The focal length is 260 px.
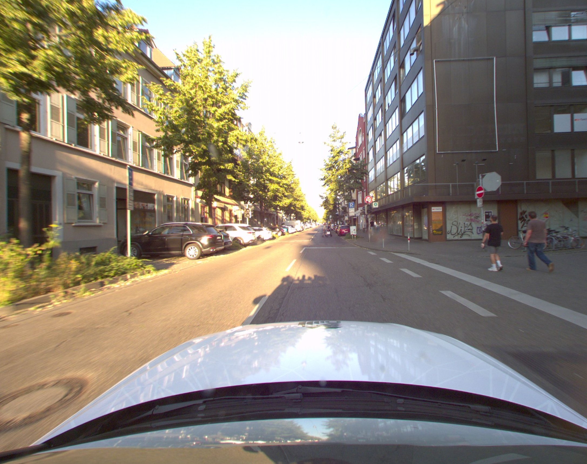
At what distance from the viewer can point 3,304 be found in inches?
217

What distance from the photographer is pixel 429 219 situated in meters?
17.3

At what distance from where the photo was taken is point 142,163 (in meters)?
19.0

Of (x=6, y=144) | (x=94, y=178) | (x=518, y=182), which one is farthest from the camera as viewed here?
(x=518, y=182)

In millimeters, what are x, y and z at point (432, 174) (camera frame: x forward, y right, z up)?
(16949, 9543, 3882)

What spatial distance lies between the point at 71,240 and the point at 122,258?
293 inches

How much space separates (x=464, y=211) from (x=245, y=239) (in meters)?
15.6

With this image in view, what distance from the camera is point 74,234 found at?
46.7ft

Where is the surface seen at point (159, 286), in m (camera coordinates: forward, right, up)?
(7.14, -3.41, -1.38)

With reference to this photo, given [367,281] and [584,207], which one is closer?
[367,281]

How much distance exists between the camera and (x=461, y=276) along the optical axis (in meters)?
6.83

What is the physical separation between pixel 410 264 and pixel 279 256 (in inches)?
247

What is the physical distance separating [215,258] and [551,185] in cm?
2127

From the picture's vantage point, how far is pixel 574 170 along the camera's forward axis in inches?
626

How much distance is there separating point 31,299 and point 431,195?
18.2m

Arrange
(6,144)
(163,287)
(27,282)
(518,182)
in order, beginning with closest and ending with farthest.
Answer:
1. (27,282)
2. (163,287)
3. (6,144)
4. (518,182)

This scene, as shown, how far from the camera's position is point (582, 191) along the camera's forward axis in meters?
15.3

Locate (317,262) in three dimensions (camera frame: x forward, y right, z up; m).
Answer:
(10.31, 0.97, -1.18)

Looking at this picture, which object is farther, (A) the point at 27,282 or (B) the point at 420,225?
(B) the point at 420,225

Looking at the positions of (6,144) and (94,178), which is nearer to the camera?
(6,144)

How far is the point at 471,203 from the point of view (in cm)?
1686

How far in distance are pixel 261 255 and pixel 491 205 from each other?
15.7 m

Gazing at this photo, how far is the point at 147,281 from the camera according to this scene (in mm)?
8072
